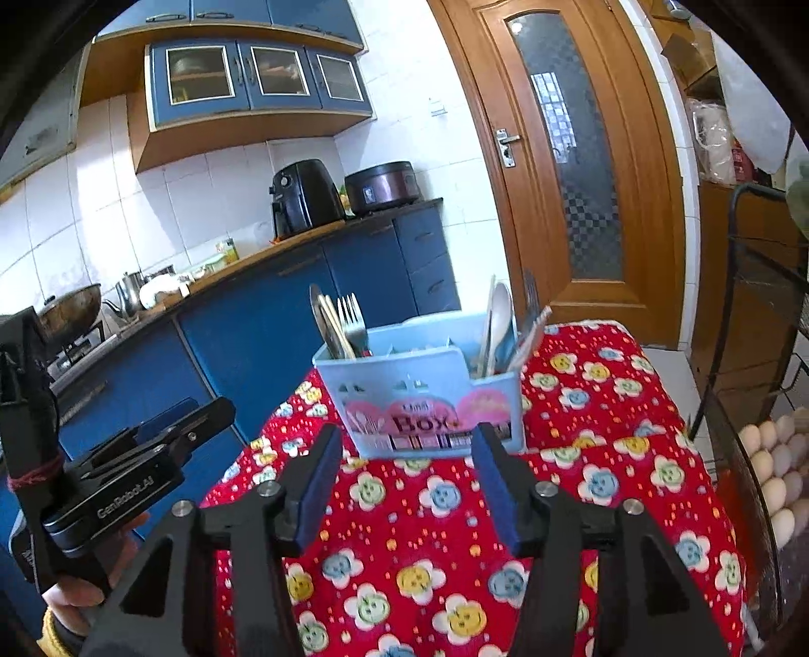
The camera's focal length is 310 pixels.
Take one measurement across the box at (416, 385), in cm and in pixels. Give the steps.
True span ≈ 14.2 cm
Edge pixels: (412, 319), (422, 457)
Apparent span = √((422 - 412)² + (457 - 319)²) = 138 px
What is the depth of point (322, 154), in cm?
137.1
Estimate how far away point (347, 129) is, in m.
1.345
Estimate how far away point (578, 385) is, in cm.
35.2
